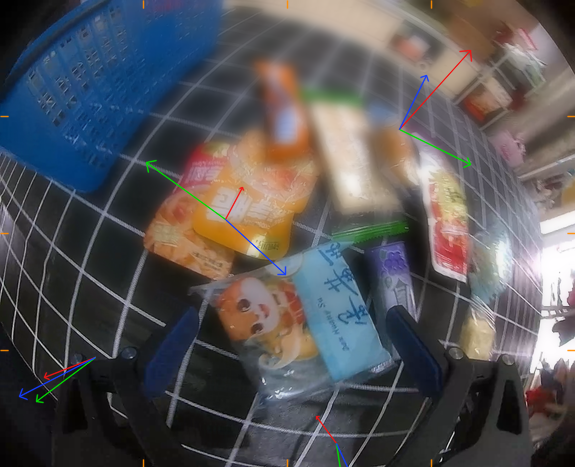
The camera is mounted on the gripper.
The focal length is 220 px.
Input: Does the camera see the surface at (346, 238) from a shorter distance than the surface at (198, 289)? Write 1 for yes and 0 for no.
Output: 0
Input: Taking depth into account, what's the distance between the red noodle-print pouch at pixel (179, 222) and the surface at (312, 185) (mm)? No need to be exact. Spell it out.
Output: Eighty millimetres
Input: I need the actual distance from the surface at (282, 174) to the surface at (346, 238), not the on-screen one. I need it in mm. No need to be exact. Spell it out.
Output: Fifty-four millimetres
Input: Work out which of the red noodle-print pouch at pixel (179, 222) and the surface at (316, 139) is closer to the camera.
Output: The red noodle-print pouch at pixel (179, 222)
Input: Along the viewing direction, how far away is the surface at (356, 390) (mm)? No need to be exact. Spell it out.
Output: One hundred ten millimetres
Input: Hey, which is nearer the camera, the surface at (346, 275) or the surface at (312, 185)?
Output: The surface at (346, 275)
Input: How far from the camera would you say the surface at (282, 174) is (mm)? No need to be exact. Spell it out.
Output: One hundred twenty-seven millimetres
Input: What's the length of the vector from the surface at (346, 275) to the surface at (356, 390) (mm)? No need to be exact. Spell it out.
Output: Seventy-seven millimetres
